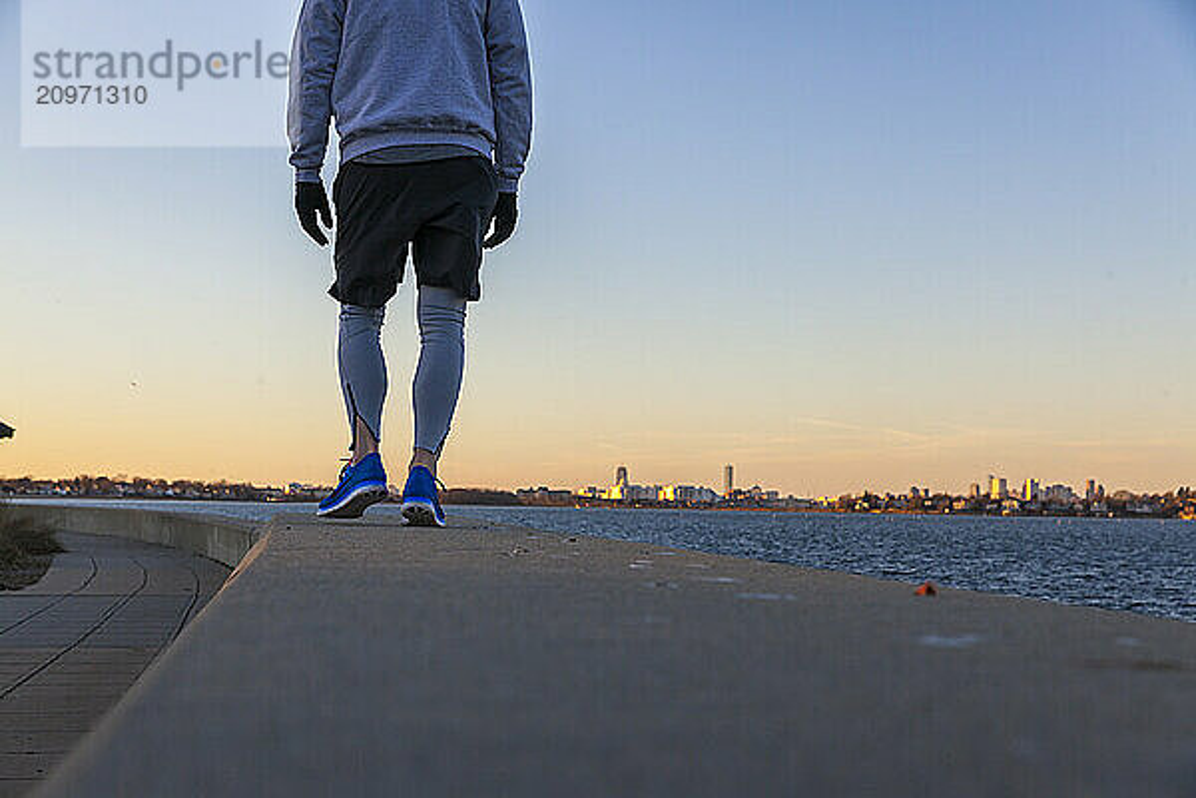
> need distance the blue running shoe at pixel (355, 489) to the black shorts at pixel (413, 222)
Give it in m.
Roughly 0.69 m.
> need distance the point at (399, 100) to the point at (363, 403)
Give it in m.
Roughly 0.77 m.
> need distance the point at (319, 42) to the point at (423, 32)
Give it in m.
Roughly 0.28 m.
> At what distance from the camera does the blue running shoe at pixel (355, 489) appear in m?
Somewhere near 4.66 m.
